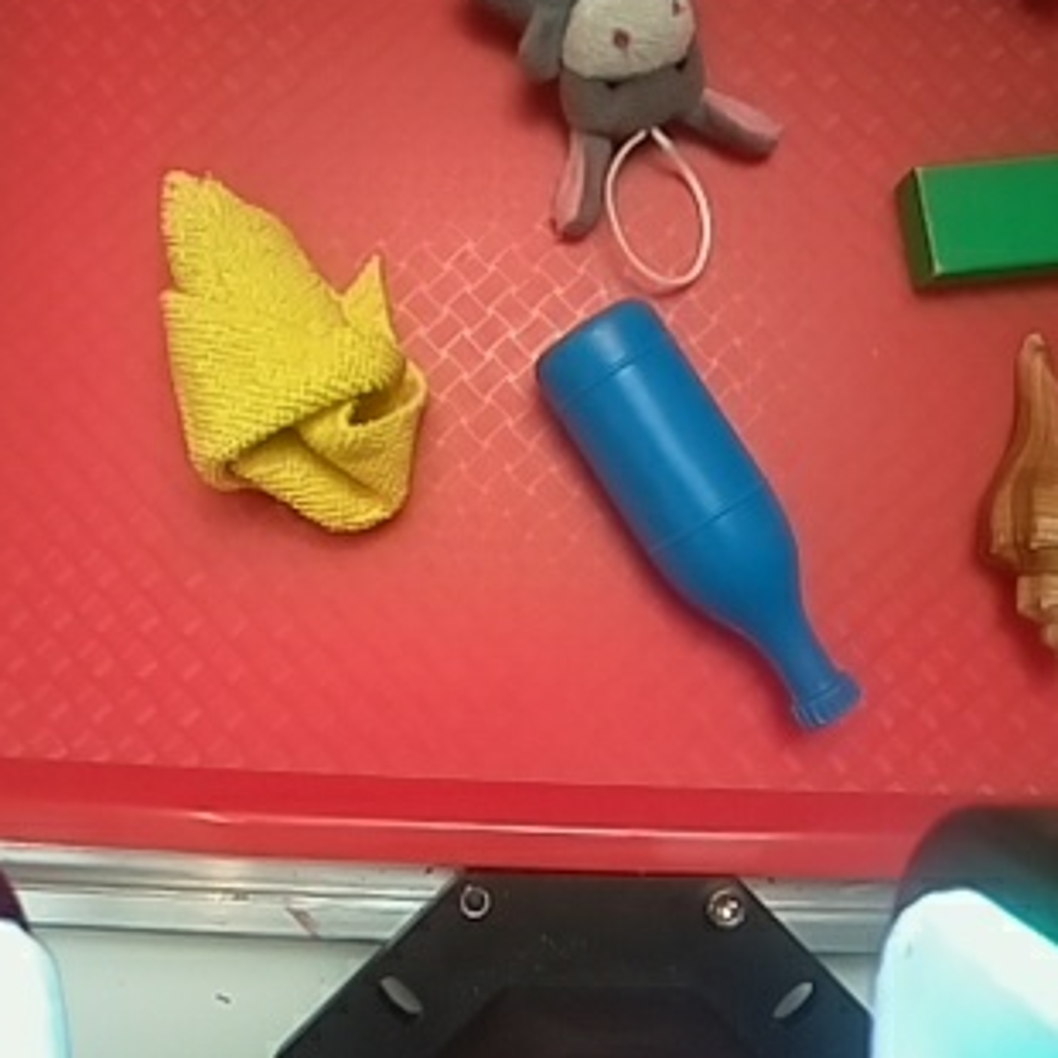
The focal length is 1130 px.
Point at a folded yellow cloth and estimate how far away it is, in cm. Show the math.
Pixel: (284, 353)
Opposite edges: (168, 353), (404, 353)
Span in pixels = 404 - 168 = 236 px
Physical span ≈ 5.7 cm
Depth = focal length × physical span / span in pixels = 1130 × 5.7 / 236 = 27.3 cm
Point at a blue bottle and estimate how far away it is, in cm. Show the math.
Pixel: (687, 499)
Opposite edges: (580, 324), (836, 719)
Span in pixels = √((836 - 580)² + (719 - 324)²) = 471 px
Physical span ≈ 11.1 cm
Depth = focal length × physical span / span in pixels = 1130 × 11.1 / 471 = 26.6 cm
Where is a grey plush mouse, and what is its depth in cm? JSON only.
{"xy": [619, 29], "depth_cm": 27.3}
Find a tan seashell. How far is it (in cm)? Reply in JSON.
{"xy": [1056, 513], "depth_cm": 25.9}
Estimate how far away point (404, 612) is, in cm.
28.9
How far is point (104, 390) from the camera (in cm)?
29.7
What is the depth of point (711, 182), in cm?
29.8
